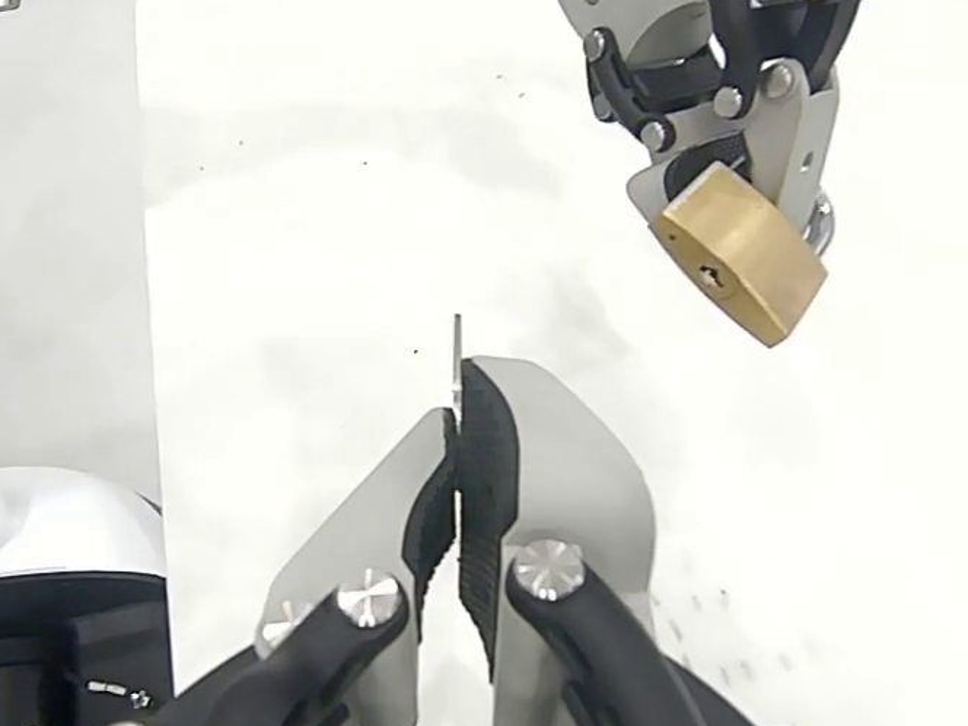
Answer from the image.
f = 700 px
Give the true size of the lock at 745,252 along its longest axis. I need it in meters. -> 0.046 m
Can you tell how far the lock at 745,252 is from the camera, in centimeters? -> 18.0 cm
